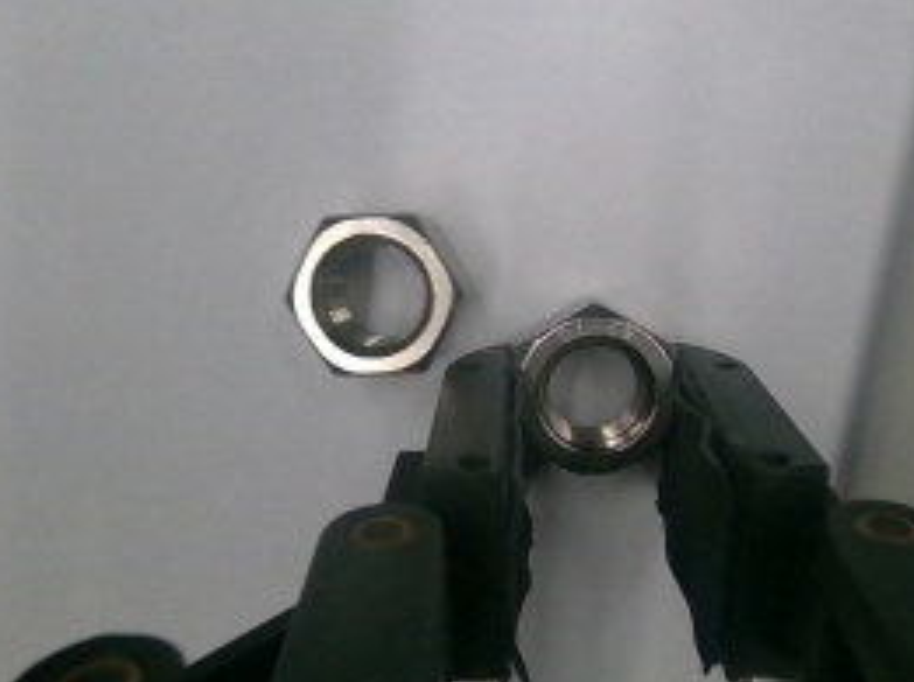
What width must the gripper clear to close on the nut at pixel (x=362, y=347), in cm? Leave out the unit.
2.2
